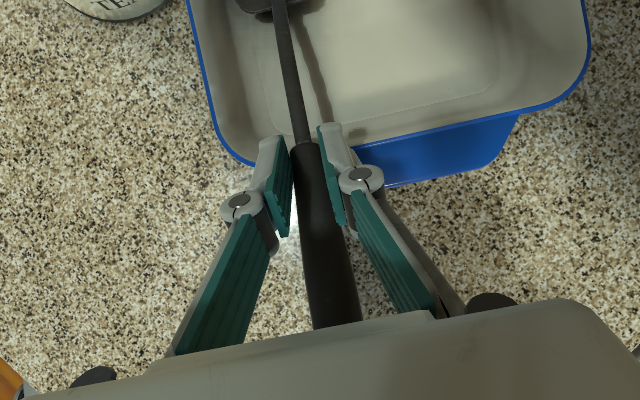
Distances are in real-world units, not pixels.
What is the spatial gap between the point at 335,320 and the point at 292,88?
0.410 feet

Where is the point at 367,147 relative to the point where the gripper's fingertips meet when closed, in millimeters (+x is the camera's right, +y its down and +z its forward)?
(35, -13, 27)

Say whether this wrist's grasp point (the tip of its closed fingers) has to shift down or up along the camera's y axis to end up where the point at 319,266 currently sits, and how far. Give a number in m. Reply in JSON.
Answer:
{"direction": "down", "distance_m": 0.050}

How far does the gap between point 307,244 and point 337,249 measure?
0.60 inches

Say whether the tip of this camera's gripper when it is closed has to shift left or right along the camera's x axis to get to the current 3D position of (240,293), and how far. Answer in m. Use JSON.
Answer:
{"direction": "left", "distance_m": 0.018}

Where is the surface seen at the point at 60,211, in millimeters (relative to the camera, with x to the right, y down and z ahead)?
(-211, 9, 276)

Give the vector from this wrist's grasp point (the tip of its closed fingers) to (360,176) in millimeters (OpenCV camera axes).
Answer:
(22, 9, -48)

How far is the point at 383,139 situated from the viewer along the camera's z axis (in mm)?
197

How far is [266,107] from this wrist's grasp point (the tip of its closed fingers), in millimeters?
102

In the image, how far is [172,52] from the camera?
263 millimetres

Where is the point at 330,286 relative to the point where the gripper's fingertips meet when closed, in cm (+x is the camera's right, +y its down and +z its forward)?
(1.2, 5.9, -0.9)

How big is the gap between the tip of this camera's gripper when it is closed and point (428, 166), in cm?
7.4

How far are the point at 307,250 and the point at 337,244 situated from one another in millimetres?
15

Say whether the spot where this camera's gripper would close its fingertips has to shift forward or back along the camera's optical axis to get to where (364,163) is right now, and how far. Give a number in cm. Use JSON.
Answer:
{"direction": "forward", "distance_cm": 2.7}

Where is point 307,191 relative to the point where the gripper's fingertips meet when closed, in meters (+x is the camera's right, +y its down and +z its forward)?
(0.001, 0.014, 0.004)

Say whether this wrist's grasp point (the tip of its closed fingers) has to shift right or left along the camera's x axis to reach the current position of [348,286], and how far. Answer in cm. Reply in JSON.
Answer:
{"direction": "right", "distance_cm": 2.1}

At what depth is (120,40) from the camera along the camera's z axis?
0.870 feet

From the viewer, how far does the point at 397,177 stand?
0.648 feet

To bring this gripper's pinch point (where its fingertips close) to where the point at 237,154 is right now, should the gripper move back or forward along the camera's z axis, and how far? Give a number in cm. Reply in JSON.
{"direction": "forward", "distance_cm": 3.1}

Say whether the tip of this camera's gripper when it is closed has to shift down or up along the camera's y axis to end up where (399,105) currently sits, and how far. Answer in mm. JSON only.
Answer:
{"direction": "up", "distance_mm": 51}
